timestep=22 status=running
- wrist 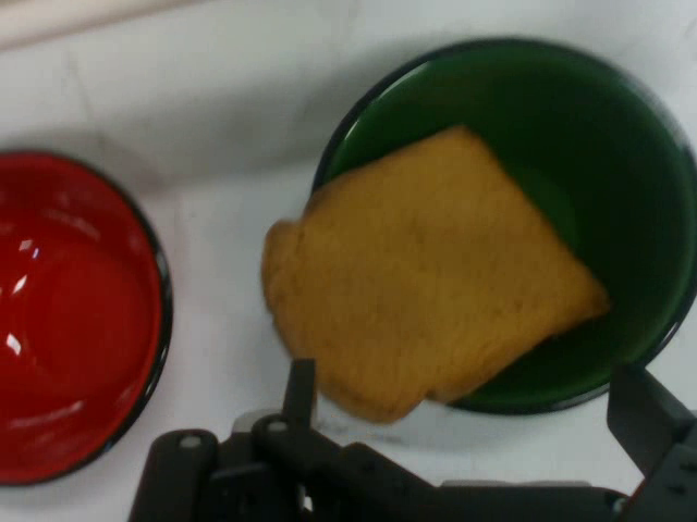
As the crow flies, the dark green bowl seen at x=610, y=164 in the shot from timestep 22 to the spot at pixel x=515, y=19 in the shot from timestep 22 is 3.9 in.
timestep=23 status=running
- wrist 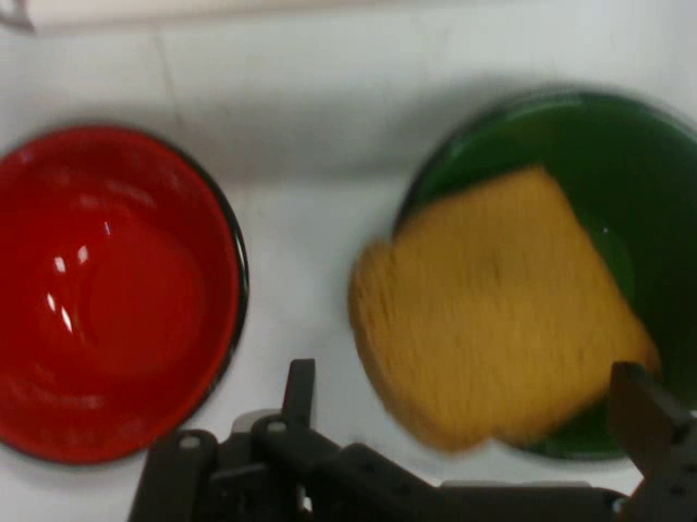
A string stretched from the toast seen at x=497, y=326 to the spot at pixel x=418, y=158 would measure 4.7 in.
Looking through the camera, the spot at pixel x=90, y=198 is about 13.9 in away.
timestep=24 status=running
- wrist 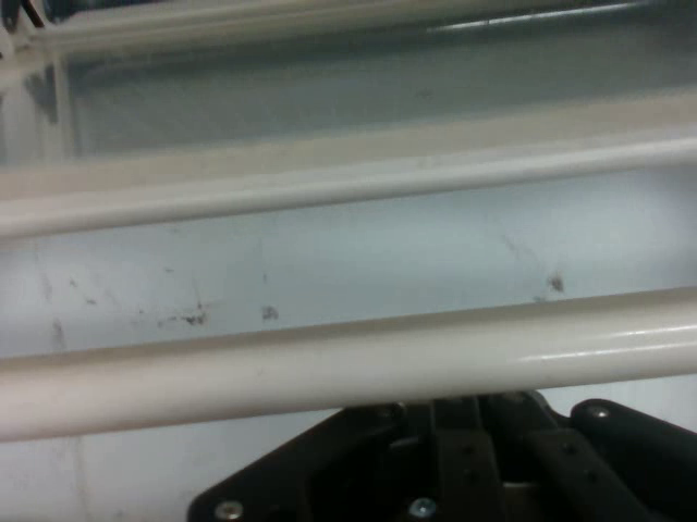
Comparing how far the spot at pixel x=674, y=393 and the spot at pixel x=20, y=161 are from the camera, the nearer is the spot at pixel x=674, y=393.
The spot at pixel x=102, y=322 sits 12.6 in from the camera.
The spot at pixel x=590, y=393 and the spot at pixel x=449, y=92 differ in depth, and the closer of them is the spot at pixel x=590, y=393.
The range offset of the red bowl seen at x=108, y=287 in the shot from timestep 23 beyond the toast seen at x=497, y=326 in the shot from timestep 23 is 3.5 in.
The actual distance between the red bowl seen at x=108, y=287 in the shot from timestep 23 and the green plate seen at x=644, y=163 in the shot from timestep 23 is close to 11.0 in.
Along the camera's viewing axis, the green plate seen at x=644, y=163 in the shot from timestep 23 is 11.8 in out.
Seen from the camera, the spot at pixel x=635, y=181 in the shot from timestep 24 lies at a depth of 13.0 in.
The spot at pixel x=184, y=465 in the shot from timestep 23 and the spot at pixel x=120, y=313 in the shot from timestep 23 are 10.6 in apart.
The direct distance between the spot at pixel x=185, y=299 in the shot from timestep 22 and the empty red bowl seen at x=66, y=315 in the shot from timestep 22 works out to 2.6 in.
